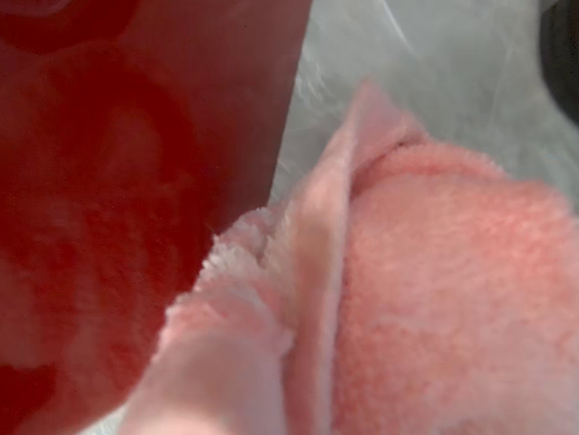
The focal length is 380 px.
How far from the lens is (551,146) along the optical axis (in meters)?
0.160

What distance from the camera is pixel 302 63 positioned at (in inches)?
6.96

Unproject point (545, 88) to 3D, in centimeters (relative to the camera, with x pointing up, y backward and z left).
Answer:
(4.9, -16.2, -10.4)

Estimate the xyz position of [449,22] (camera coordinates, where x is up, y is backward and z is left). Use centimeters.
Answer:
(7.7, -16.9, -6.8)

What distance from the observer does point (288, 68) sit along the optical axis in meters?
0.175

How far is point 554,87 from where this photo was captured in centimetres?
15.7

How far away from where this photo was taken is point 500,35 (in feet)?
0.545

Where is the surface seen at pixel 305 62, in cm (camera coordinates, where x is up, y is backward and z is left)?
(6.5, -17.7, -0.7)

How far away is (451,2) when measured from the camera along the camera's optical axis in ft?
0.557

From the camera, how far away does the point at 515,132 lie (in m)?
0.163

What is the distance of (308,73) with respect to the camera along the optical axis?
0.578 ft

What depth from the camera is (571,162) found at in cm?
15.9
